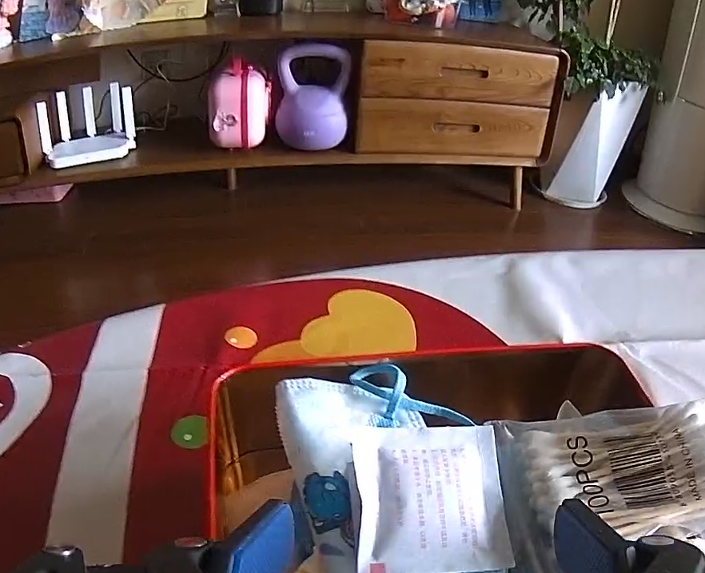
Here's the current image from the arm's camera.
Input: The surface at [176, 205] is how far from the camera?
Output: 1.57 meters.
Input: Length of the straight line joining the surface at [126, 165] and the surface at [531, 8]?
Output: 1.19 meters.
Input: I'm checking: the surface at [531, 8] further than 2 meters from the camera? Answer yes or no.
Output: No.
Input: How far are the surface at [249, 157] and the surface at [168, 252] from each other?
Output: 0.31 meters.
Input: Camera-to-surface at [249, 157] range?
Output: 1.47 meters.
Input: How far away from the viewer does the surface at [165, 134] sit?
Output: 1.58 meters.
